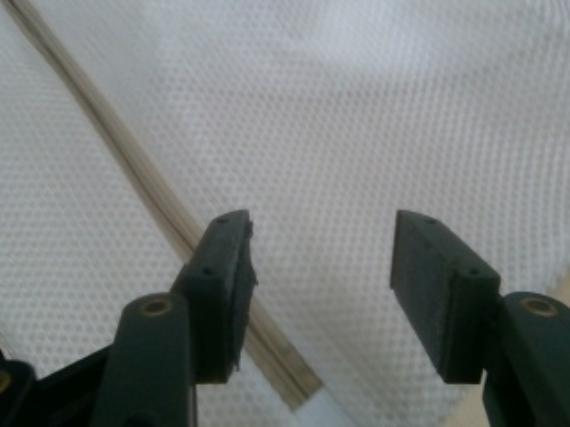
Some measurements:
I wonder if the spot at pixel column 118, row 257 is further away from the camera than the spot at pixel column 45, row 91. Reply YES or NO.
NO

From the camera, how far is the zipper seen at column 130, row 168? Give it in m. A rough figure will do.
The camera is 0.19 m from the zipper seen at column 130, row 168.

depth of the spot at pixel column 260, row 201
Give it in m. A rough figure will do.
Roughly 0.18 m.

Say the depth of the spot at pixel column 127, row 68. Give it in m. A rough figure will do.
0.21 m or so.

Depth reading at the spot at pixel column 95, row 109? Give it in m. A rough figure will do.
Looks like 0.20 m.

Camera-to-spot at pixel column 544, row 82 range? Give it in m. A rough figure will do.
It's roughly 0.20 m from the lens.

Please verify whether the lens is less than 0.4 m from the spot at pixel column 385, row 203. Reply YES or NO.
YES

